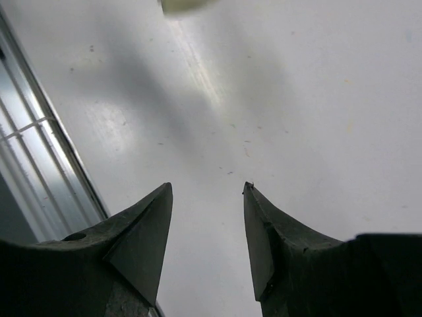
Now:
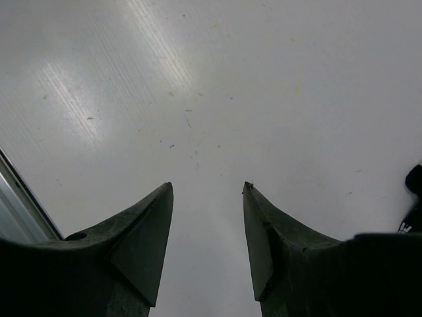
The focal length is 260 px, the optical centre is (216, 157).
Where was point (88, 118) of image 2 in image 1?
[157, 143]
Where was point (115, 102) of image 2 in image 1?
[183, 130]
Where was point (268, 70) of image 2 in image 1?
[322, 108]
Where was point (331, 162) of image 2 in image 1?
[377, 197]
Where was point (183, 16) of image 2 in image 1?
[248, 57]
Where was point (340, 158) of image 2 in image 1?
[387, 194]
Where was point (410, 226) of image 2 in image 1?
out of view
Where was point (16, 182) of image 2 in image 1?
[91, 195]
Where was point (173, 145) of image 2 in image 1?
[231, 172]
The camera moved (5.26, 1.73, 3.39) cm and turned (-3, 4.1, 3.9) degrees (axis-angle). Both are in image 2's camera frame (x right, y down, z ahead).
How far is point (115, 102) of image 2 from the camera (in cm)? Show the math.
In image 1: (183, 130)
Lens distortion: small
Without the rotation = (183, 130) rotated by (3, -4.1, -3.9) degrees = (161, 119)
Shift in x = 161 - 115 = 46 px
Pixels from centre = 161 - 216 = -55 px
Depth = (focal length * move right - pixels from centre * move ahead) / shift = (260 * 5.26 - (-55) * 3.39) / 46 = (1367.6 - (-186.45)) / 46 = 1554.05 / 46 = 33.8 cm
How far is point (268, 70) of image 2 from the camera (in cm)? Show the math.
In image 1: (322, 108)
Lens distortion: small
Without the rotation = (322, 108) rotated by (3, -4.1, -3.9) degrees = (298, 89)
Shift in x = 298 - 268 = 30 px
Pixels from centre = 298 - 216 = 82 px
Depth = (focal length * move right - pixels from centre * move ahead) / shift = (260 * 5.26 - 82 * 3.39) / 30 = (1367.6 - 277.98) / 30 = 1089.62 / 30 = 36.3 cm
